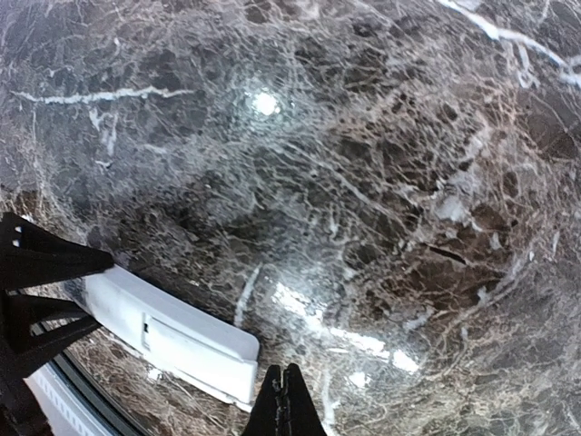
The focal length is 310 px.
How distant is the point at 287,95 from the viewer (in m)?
0.134

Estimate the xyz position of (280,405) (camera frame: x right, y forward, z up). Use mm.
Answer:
(0, 71, -48)

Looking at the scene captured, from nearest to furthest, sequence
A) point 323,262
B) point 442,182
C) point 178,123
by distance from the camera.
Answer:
point 442,182
point 323,262
point 178,123

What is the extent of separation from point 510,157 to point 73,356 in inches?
13.39

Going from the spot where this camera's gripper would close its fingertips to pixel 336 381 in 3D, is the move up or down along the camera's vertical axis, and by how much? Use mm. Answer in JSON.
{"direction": "down", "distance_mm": 28}

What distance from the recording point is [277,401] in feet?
0.232

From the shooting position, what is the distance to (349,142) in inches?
4.98

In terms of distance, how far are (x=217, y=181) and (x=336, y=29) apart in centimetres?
9.2

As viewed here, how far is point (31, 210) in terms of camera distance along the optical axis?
22.3cm

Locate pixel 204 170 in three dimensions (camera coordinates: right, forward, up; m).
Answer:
(-0.039, 0.152, 0.024)

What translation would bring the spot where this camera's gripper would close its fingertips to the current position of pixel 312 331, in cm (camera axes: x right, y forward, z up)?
(1.4, 4.6, -0.1)

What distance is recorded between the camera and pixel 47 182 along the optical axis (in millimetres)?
208

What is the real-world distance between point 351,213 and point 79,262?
0.146 m

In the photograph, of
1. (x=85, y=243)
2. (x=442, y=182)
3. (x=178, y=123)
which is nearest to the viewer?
(x=442, y=182)

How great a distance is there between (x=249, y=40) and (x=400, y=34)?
0.073 m

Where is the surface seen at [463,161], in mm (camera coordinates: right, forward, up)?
(74, 111, 23)

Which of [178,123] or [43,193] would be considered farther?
[43,193]

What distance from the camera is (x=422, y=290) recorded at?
12.1cm

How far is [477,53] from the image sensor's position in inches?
4.05

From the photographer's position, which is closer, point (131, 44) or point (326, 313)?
point (326, 313)

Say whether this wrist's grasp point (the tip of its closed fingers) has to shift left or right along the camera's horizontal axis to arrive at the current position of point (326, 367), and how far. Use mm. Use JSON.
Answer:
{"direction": "right", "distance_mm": 21}

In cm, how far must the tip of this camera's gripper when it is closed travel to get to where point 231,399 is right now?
6.1

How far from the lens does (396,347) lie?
12.6 centimetres

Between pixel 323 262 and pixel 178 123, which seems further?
pixel 178 123

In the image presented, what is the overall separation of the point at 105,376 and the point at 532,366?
287 millimetres

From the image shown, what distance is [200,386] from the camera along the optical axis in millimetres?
141

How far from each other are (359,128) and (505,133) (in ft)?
0.210
